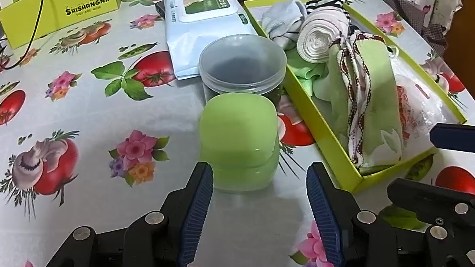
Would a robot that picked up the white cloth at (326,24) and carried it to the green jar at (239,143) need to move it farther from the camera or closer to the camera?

closer

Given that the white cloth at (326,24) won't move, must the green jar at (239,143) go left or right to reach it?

right

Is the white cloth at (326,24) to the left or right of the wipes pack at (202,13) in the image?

right

